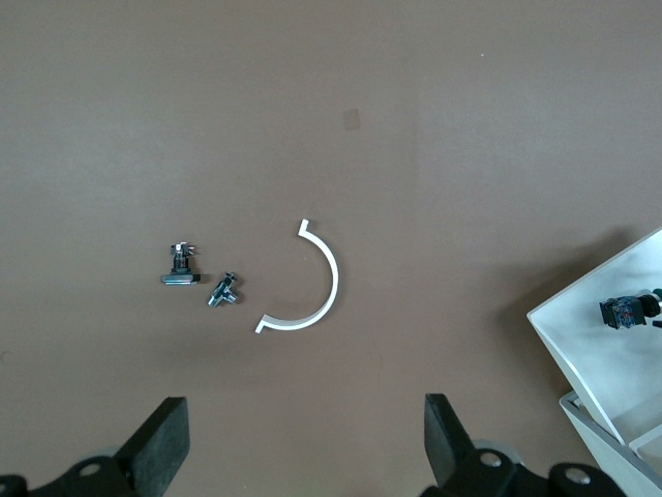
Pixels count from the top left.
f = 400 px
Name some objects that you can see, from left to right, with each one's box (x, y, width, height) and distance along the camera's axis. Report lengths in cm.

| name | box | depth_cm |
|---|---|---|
| small metal cross connector | [161, 242, 40, 43] | 62.3 |
| small metal cross connector | [208, 272, 29, 36] | 62.9 |
| white curved plastic part | [255, 218, 83, 115] | 63.8 |
| white open box | [528, 230, 134, 267] | 61.5 |
| black mechanical part | [600, 289, 62, 40] | 53.2 |

